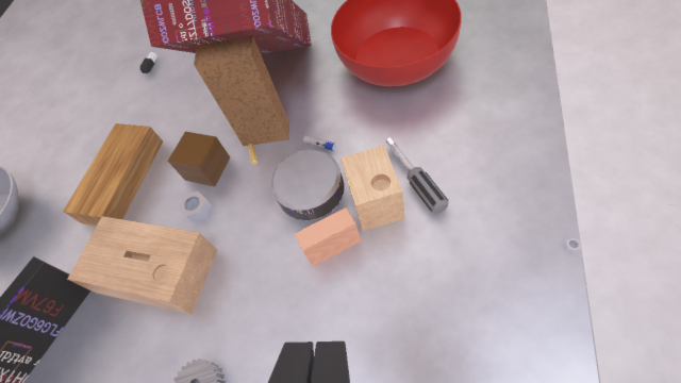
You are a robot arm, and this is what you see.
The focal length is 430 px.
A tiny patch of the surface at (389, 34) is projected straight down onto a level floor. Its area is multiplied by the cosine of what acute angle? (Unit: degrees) 1
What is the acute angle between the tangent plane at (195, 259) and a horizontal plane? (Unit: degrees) 90
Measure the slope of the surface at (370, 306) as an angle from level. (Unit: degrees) 0
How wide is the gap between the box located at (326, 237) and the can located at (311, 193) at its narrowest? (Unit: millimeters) 27
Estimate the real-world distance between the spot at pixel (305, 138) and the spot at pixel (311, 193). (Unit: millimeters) 104
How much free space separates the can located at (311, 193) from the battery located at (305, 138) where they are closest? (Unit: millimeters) 21
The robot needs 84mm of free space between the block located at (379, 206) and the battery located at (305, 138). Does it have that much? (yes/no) no
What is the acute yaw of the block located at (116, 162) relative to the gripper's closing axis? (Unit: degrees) 76
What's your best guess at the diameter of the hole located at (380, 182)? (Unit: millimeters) 21
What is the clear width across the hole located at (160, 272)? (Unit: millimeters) 18
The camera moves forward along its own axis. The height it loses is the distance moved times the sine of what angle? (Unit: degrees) 58
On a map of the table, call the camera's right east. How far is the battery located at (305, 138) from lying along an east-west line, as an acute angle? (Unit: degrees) 25
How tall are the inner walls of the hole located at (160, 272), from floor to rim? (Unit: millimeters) 4
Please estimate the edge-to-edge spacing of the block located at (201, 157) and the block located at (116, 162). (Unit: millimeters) 64
